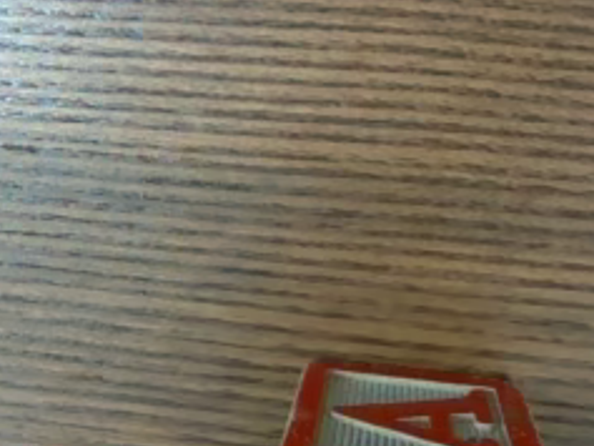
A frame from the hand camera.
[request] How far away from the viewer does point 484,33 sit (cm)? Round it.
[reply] ~10 cm
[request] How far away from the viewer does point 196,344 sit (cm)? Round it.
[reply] ~12 cm
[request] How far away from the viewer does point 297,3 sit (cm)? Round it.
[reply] ~10 cm
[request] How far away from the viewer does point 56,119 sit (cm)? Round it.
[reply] ~11 cm
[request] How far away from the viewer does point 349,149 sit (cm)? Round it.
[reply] ~11 cm
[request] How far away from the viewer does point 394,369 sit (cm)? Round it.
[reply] ~11 cm
